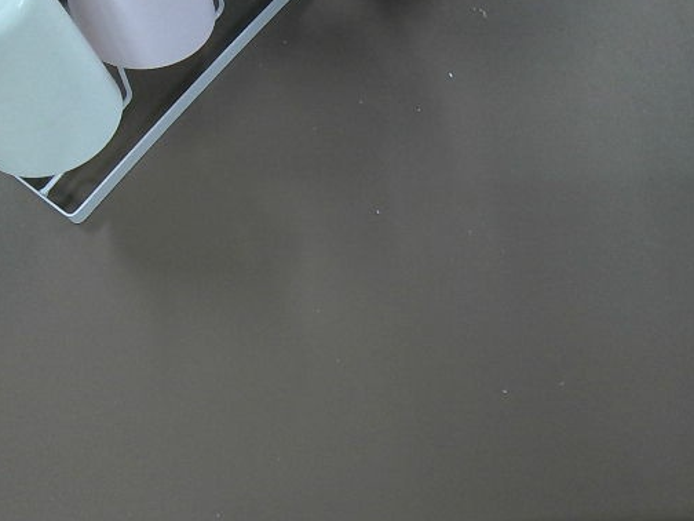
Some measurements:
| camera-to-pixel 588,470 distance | 37.9 cm |
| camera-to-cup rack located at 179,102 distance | 40.4 cm |
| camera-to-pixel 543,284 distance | 40.5 cm |
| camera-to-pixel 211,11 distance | 33.8 cm |
